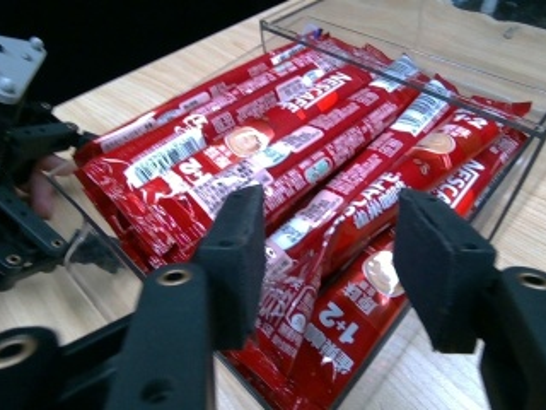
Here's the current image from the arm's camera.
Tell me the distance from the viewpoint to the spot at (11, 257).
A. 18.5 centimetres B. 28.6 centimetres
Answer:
A.
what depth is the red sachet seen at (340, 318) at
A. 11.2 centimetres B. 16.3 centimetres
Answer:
A.
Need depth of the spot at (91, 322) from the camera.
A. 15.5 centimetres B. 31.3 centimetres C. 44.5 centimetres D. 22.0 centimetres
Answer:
D.
